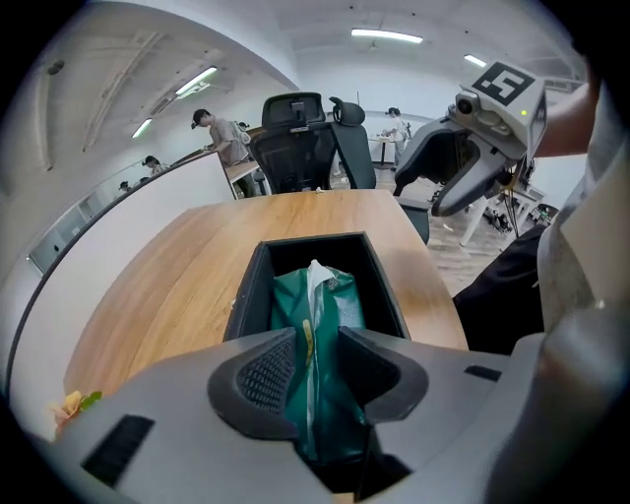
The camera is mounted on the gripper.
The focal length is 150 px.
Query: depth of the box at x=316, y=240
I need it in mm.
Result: 166 mm.
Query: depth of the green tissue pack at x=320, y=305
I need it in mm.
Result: 124 mm.
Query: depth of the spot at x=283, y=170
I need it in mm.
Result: 835 mm.
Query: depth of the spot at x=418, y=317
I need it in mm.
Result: 171 mm.
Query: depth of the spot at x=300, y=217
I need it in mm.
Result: 406 mm.
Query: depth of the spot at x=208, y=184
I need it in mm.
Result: 821 mm.
